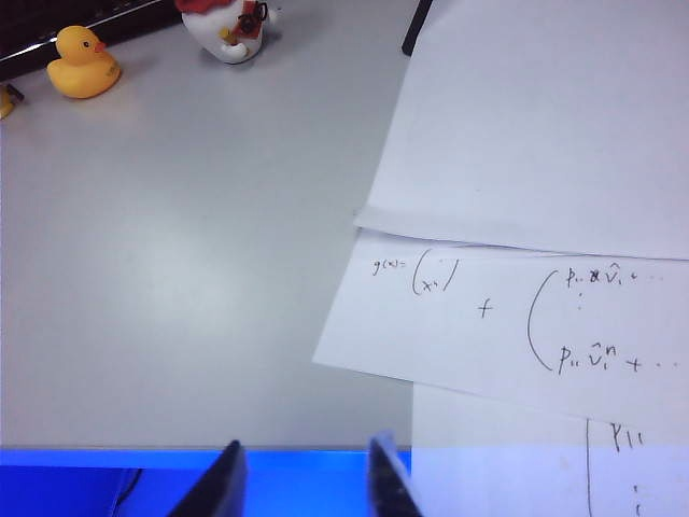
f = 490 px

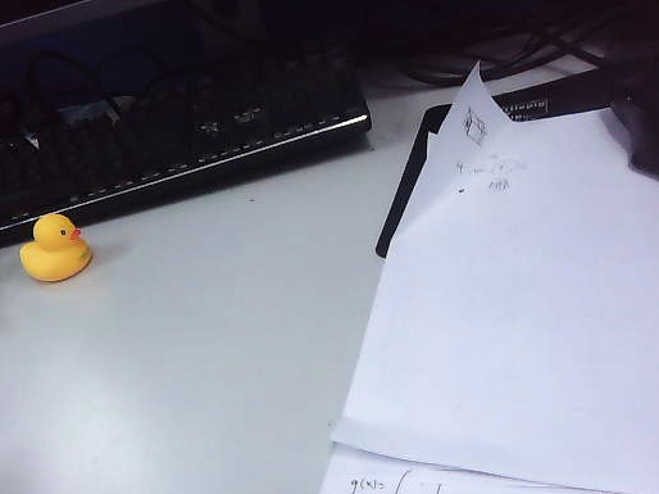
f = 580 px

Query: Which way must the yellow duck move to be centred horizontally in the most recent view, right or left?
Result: right
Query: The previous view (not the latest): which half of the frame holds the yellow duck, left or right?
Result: left
